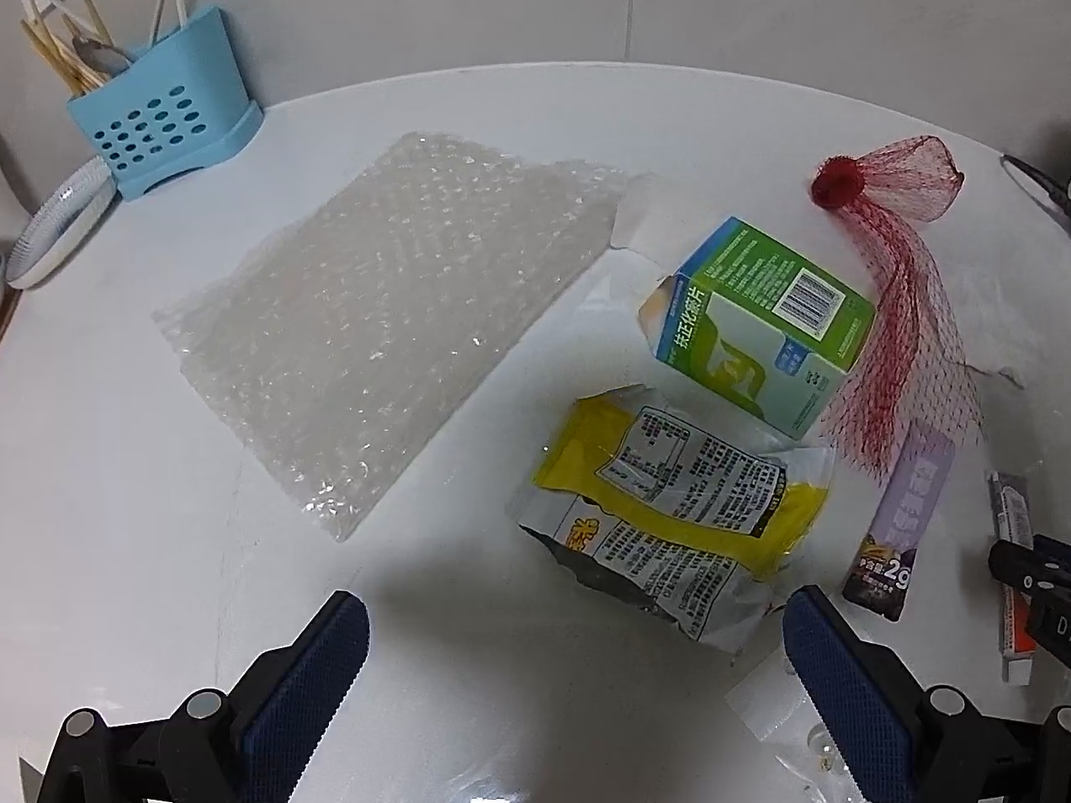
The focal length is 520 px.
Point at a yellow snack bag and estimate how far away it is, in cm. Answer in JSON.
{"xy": [660, 471], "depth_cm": 19.4}
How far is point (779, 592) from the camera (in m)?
0.186
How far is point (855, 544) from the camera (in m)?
0.193
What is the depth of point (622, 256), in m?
0.249
